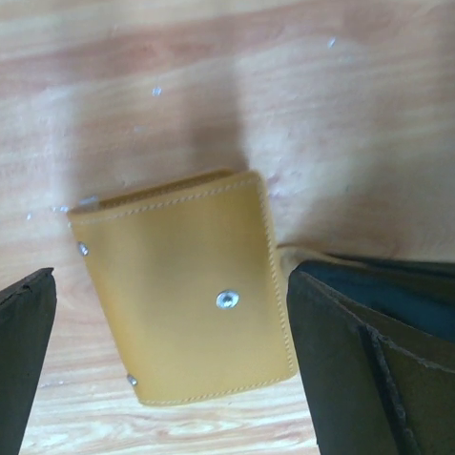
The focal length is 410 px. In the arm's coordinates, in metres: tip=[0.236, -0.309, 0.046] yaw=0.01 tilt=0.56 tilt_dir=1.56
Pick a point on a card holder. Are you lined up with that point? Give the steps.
Card holder: at (176, 240)
Going straight down, the gripper lands at: (169, 256)
Offset right in the image ≈ 0.002 m
Offset up in the image ≈ 0.007 m
Image right, in the arm's axes = (cos(yaw), sin(yaw)) = (cos(0.01), sin(0.01)) = (1.000, 0.010)
Image up, in the arm's axes = (-sin(yaw), cos(yaw)) = (-0.010, 1.000)
Move = offset right · image right + offset up · image up = 0.002 · (1.000, 0.010) + 0.007 · (-0.010, 1.000) = (0.002, 0.007) m
Goal = tip + move = (0.236, -0.309) + (0.002, 0.007) = (0.238, -0.302) m
Distance to move = √(0.002² + 0.007²) = 0.007 m
Lined up (within 0.02 m)? 0.007 < 0.02, so yes
